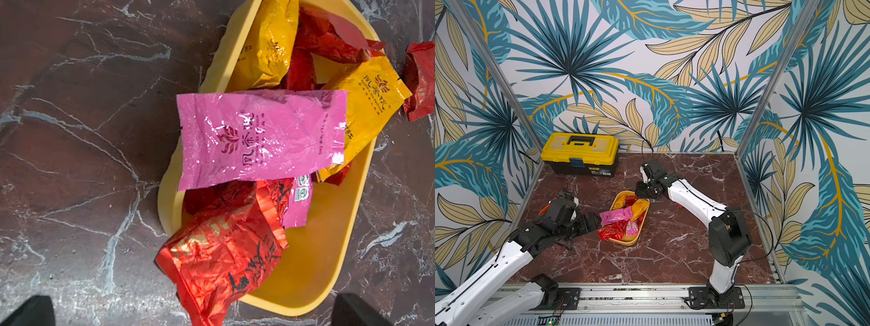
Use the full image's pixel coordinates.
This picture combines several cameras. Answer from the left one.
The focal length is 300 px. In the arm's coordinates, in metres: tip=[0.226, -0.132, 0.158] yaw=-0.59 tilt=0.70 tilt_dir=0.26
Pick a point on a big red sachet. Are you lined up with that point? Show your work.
Big red sachet: pixel (224, 260)
Spot straight below the gripper: (97, 218)
Error right in the picture ≈ 0.050 m
Error up in the picture ≈ -0.010 m
Picture right, in the arm's axes = (cos(yaw), sin(yaw)) = (cos(-0.59), sin(-0.59)) = (0.831, -0.556)
Picture up, in the arm's axes = (-sin(yaw), cos(yaw)) = (0.556, 0.831)
Move = error right * picture right + error up * picture up = 0.050 * (0.831, -0.556) + (-0.010) * (0.556, 0.831) = (0.036, -0.036) m
Goal = tip + move = (0.226, -0.132) + (0.036, -0.036) = (0.262, -0.168) m
Length of the move = sqrt(0.036^2 + (-0.036)^2) = 0.051 m
Lined up (within 0.02 m)? 0.051 >= 0.02, so no
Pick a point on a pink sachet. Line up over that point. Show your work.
Pink sachet: pixel (259, 138)
Spot straight below the gripper: (97, 218)
Error right in the picture ≈ 0.075 m
Error up in the picture ≈ 0.054 m
Picture right, in the arm's axes = (cos(yaw), sin(yaw)) = (cos(-0.59), sin(-0.59)) = (0.831, -0.556)
Picture up, in the arm's axes = (-sin(yaw), cos(yaw)) = (0.556, 0.831)
Move = error right * picture right + error up * picture up = 0.075 * (0.831, -0.556) + 0.054 * (0.556, 0.831) = (0.092, 0.003) m
Goal = tip + move = (0.226, -0.132) + (0.092, 0.003) = (0.318, -0.129) m
Length of the move = sqrt(0.092^2 + 0.003^2) = 0.092 m
Lined up before moving (within 0.02 m)? 0.092 >= 0.02, so no
